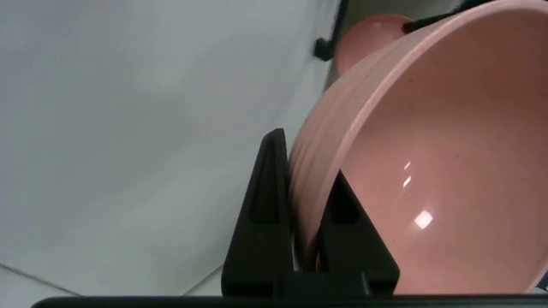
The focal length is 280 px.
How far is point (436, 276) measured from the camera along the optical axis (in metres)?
0.15

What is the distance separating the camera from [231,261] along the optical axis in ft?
0.22

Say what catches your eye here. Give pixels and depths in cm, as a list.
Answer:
- bowl (428, 162): 15.5 cm

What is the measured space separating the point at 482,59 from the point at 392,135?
0.158ft

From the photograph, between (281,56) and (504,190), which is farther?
(281,56)

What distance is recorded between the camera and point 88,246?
0.922 feet

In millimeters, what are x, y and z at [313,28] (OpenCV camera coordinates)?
(43, -140, 306)

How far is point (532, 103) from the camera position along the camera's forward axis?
0.13m

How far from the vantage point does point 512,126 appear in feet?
0.45

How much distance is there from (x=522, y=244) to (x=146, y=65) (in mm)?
247

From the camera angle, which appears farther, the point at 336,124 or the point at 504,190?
the point at 504,190

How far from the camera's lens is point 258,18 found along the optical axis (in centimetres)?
24.4

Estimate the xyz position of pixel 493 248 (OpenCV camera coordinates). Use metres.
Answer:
(0.113, 0.047, 0.146)

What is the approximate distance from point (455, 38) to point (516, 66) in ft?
0.10

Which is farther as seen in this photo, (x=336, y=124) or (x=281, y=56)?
(x=281, y=56)

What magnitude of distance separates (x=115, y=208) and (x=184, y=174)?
2.91 inches

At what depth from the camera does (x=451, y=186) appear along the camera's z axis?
0.512 feet

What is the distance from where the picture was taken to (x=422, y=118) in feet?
0.47
